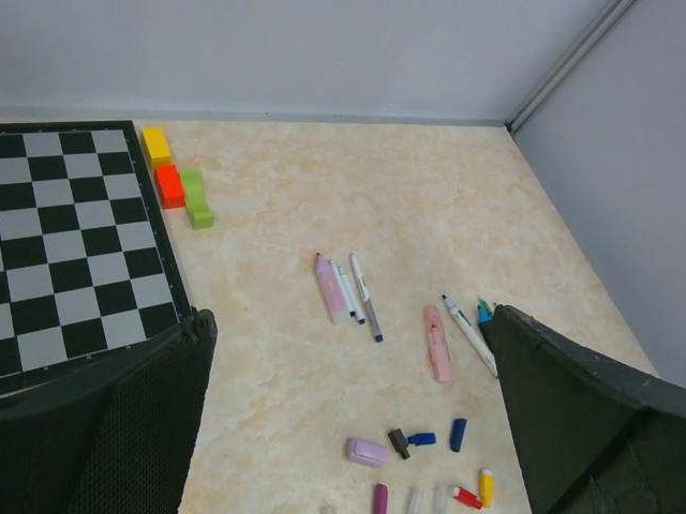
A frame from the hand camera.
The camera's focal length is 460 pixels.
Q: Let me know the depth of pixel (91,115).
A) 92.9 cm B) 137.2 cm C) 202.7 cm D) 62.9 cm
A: D
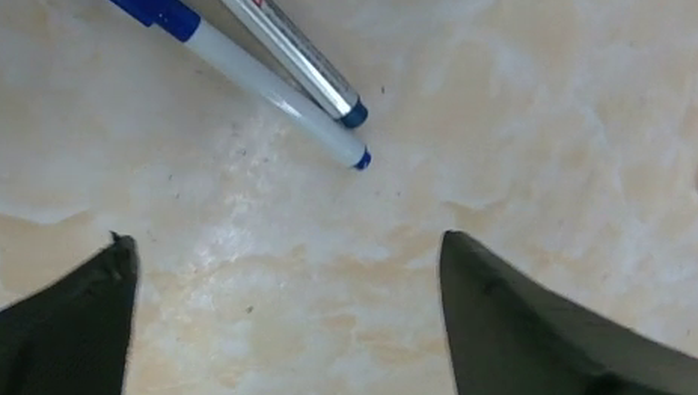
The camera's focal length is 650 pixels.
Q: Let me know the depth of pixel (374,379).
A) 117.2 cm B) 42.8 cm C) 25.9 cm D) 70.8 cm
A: C
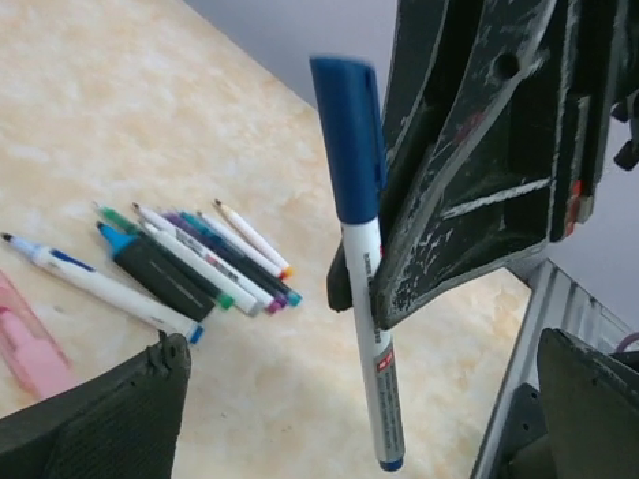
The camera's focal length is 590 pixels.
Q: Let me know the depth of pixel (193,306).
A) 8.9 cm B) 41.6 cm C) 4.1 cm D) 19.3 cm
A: B
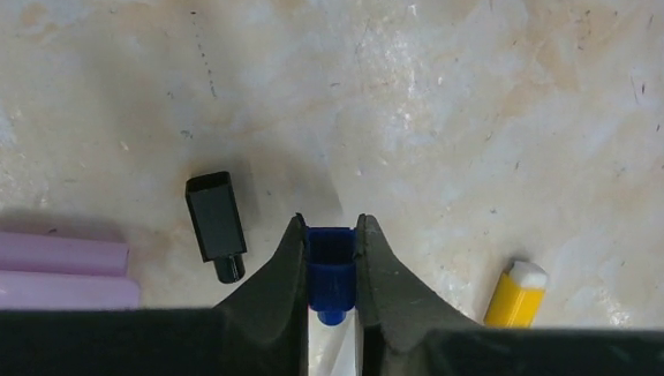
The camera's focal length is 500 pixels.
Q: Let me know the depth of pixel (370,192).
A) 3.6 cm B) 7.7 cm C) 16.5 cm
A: C
